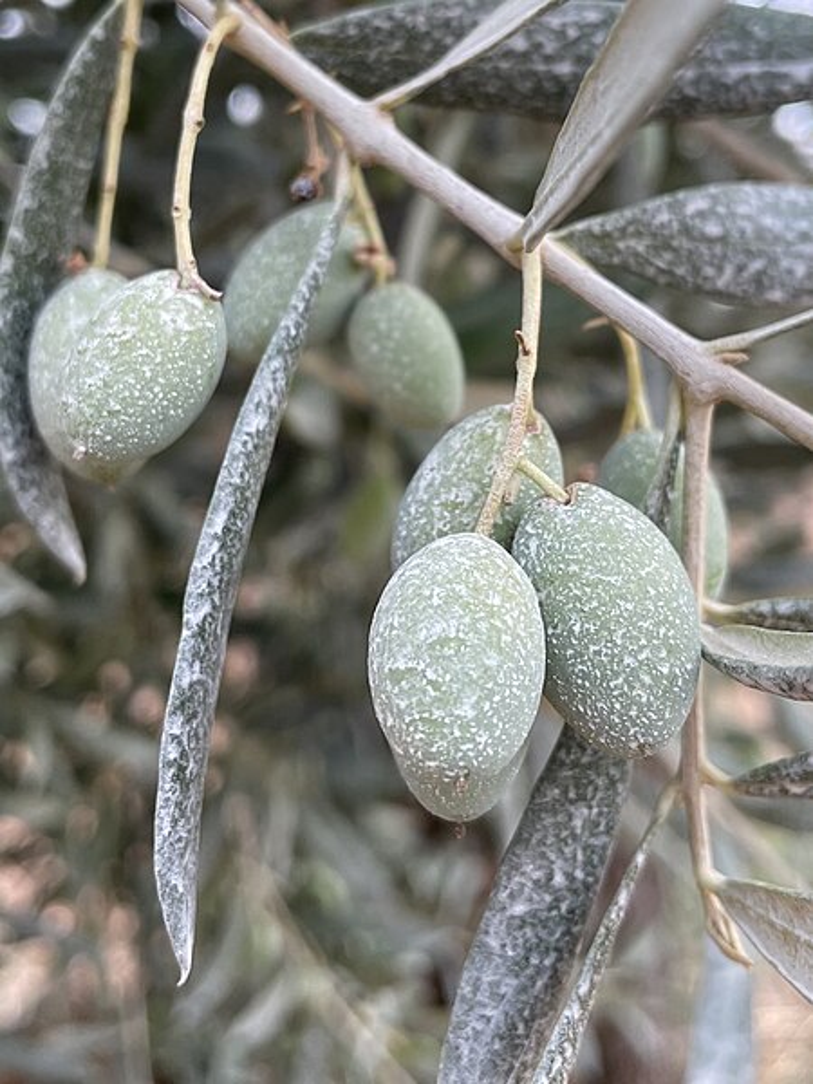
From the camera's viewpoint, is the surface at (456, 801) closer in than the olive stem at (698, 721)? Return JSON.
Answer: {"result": true}
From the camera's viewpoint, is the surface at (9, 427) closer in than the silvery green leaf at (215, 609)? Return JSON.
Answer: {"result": false}
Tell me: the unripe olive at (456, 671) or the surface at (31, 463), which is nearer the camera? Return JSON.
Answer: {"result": "unripe olive at (456, 671)"}
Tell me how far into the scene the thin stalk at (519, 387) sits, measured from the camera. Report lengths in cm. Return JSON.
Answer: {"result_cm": 14.4}
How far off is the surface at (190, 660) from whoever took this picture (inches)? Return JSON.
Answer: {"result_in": 5.6}
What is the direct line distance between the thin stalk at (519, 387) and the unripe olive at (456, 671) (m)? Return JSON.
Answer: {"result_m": 0.024}
